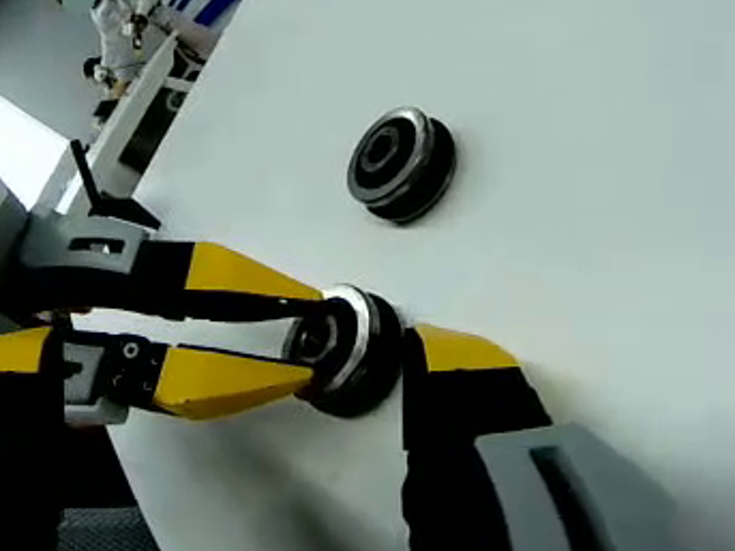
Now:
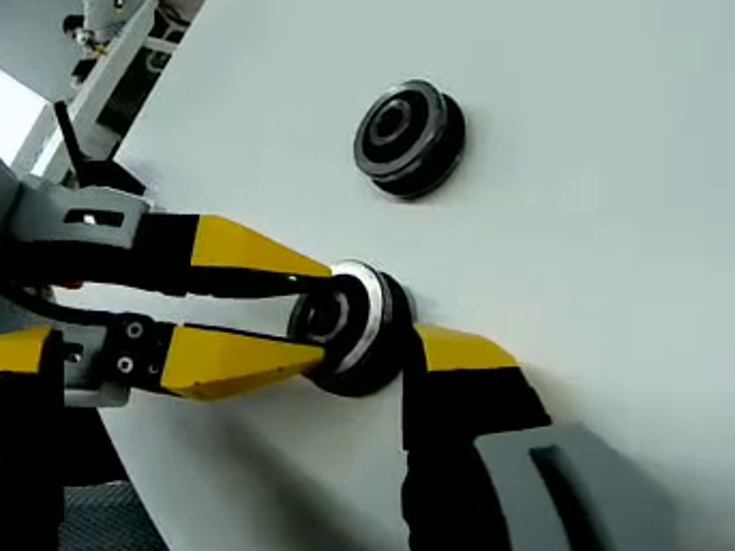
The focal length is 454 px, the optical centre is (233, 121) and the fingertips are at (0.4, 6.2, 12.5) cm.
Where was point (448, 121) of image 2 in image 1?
[436, 143]
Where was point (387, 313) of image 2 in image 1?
[374, 333]
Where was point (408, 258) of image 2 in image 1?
[398, 279]
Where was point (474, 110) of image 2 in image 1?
[463, 131]
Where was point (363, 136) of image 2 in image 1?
[355, 164]
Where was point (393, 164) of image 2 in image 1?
[383, 188]
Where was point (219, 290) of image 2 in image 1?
[216, 314]
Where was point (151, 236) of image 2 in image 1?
[148, 262]
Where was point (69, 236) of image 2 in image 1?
[73, 263]
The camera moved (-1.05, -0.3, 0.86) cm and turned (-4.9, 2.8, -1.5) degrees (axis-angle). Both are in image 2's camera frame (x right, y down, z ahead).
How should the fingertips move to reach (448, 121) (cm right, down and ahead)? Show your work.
In image 1: (436, 143)
Lens distortion: too large to triangulate
Estimated depth ≈ 14.4 cm
Right of the camera ≈ 7.4 cm
Down from the camera ≈ 0.0 cm
Offset = (right, down, depth) - fingertips = (7.4, 0.0, 14.4) - (0.4, 6.2, 12.5) = (7.0, -6.2, 1.9) cm
Between the fingers? no
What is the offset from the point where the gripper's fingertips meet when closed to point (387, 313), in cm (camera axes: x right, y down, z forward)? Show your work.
In image 1: (374, 333)
Lens distortion: significant, but it mostly cancels in the depth
Without the rotation = (374, 333) rotated by (4.9, -2.8, 1.5) degrees = (341, 288)
Disparity in x = 341 - 387 = -46 px
Pixels from centre = 341 - 233 = 108 px
Depth = (focal length * move right - pixels from centre * move ahead) / disparity = (454 * (-1.05) - 108 * 0.86) / (-46) = (-476.7 - 92.88) / (-46) = -569.58 / (-46) = 12.4 cm
Right of the camera ≈ 4.7 cm
Down from the camera ≈ 5.9 cm
Offset = (right, down, depth) - fingertips = (4.7, 5.9, 12.4) - (0.4, 6.2, 12.5) = (4.3, -0.3, -0.1) cm
Between the fingers? maybe
